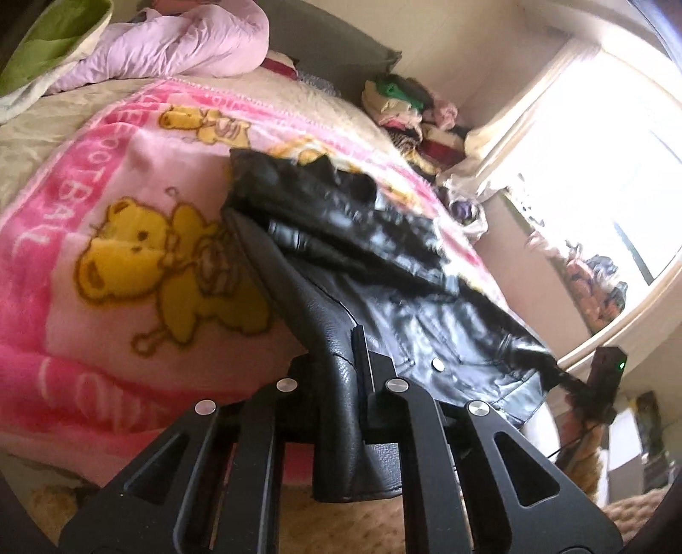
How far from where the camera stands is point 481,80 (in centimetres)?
197.2

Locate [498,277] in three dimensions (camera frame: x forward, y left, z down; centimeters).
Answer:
(174.7, -119.8, 4.6)

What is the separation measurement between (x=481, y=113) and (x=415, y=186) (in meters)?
1.725

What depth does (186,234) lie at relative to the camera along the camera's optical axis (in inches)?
9.88

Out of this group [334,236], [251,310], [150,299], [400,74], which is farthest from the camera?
[400,74]

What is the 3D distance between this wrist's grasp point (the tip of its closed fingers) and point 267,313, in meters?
0.132

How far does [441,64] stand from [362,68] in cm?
92.5

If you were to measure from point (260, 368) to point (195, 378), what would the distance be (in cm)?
5.7

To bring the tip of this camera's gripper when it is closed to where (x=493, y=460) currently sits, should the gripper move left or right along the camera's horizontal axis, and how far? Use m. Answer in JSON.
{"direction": "right", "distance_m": 0.038}

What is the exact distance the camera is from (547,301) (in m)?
1.390

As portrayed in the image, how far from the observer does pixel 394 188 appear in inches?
28.55

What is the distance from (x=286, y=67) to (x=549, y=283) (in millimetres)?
2296

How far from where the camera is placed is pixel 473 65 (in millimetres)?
1833

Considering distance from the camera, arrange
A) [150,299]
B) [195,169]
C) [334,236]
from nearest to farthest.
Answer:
[150,299]
[334,236]
[195,169]

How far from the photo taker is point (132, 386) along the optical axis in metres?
0.135

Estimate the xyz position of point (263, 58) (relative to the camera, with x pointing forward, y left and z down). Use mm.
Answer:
(894, 364, -1005)

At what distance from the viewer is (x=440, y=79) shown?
196.4 centimetres

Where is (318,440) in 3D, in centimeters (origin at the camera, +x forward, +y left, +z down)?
(6.6, 0.7, 5.0)

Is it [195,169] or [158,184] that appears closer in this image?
[158,184]

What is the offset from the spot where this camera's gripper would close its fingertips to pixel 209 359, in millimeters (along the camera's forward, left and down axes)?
(57, 107, 37)

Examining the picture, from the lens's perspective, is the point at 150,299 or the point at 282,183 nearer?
the point at 150,299

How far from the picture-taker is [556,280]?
1.366 m

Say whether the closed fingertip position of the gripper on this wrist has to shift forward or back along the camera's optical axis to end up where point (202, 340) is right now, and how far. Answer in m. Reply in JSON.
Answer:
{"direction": "forward", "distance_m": 0.062}

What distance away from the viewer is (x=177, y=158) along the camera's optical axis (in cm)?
30.6

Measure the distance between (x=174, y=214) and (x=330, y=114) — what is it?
43.74 inches

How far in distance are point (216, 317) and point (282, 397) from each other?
163 millimetres

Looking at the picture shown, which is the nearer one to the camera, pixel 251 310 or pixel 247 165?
pixel 251 310
